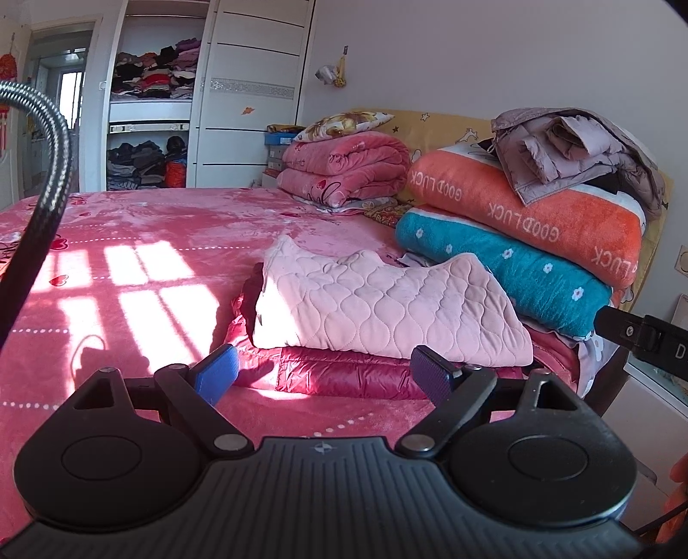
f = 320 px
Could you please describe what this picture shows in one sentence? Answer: A black gripper faces a bed with a pink cover, on which folded quilted items and stacked bedding lie, with a wardrobe full of clothes in the background.
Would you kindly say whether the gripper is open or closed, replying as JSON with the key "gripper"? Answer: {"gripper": "open"}
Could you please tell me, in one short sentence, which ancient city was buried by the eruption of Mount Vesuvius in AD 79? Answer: Pompeii was buried by the eruption.
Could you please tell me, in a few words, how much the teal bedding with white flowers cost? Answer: Can't tell from the photo.
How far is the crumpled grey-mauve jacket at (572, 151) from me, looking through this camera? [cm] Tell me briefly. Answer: It's 42.2 centimetres away.
